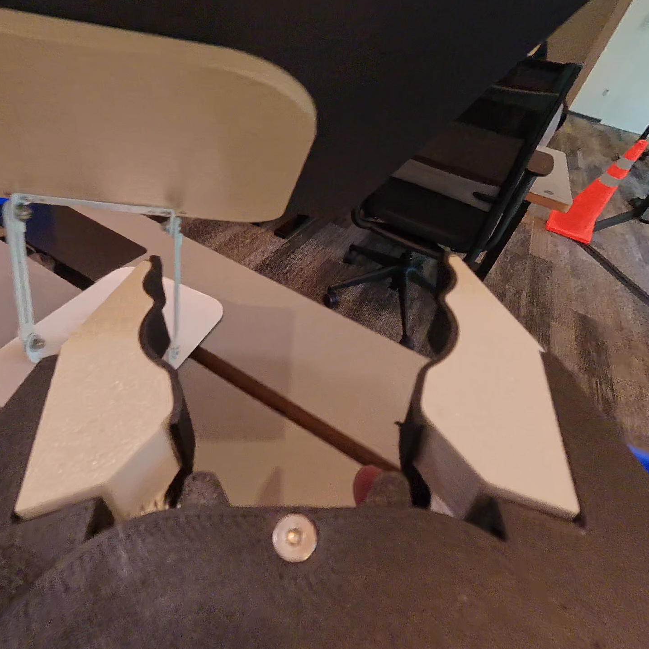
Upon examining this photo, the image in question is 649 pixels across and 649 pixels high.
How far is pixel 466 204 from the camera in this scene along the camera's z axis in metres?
1.21

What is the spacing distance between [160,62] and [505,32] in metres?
0.13

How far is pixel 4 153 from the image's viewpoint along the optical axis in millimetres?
213

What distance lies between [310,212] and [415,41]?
20.8 centimetres

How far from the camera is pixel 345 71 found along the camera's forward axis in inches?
5.65

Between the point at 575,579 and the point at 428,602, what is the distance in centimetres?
2.2

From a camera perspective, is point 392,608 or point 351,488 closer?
point 392,608

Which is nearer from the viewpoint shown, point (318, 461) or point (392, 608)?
point (392, 608)

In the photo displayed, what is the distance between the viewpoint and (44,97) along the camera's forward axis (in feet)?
0.49

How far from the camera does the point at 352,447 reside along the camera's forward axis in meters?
0.39

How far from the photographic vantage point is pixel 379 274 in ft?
5.45

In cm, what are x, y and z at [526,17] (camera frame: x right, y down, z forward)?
(6.7, -10.4, 11.7)

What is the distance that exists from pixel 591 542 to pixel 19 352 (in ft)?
1.55

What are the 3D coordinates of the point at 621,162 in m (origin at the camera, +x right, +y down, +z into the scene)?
(1.839, -1.038, 2.320)

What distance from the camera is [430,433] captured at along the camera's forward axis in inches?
2.87

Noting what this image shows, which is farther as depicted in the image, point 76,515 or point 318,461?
point 318,461

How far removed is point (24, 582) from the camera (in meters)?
0.05

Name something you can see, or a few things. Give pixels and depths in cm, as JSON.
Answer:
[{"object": "orange cone", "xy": [599, 195], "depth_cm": 248.1}]
